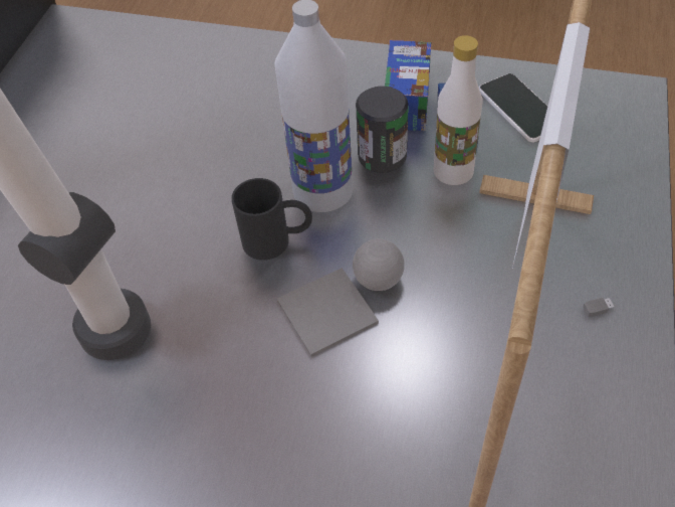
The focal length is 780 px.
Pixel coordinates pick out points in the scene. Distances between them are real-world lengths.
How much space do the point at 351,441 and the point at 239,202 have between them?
1.149 feet

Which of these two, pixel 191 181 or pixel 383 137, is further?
pixel 191 181

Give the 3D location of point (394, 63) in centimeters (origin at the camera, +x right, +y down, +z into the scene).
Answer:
(8.8, -29.2, 120.4)

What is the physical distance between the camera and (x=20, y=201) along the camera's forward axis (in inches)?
31.11

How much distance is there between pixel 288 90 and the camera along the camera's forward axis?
95.6cm

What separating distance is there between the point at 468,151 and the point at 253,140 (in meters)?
0.340

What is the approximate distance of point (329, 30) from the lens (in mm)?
2603

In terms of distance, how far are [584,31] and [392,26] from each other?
6.576 feet

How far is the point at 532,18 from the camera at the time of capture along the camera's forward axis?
259.7 cm

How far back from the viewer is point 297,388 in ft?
3.130

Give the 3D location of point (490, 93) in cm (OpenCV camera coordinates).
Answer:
(24.6, -25.8, 124.7)

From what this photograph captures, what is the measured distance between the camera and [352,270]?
3.472 ft

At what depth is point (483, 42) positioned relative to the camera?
8.304 ft

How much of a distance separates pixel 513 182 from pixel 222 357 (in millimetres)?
482

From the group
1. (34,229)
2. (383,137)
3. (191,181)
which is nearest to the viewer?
(34,229)

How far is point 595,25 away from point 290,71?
6.354 feet

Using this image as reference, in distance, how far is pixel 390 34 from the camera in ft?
8.455

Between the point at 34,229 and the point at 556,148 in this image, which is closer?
the point at 556,148

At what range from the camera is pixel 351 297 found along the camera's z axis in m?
1.023

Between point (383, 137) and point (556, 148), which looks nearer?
point (556, 148)

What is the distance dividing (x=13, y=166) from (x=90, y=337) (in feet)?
0.926

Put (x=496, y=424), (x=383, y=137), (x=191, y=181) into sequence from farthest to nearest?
(x=191, y=181)
(x=383, y=137)
(x=496, y=424)

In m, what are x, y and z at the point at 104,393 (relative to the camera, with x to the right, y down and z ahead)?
(-0.282, 0.170, 0.965)
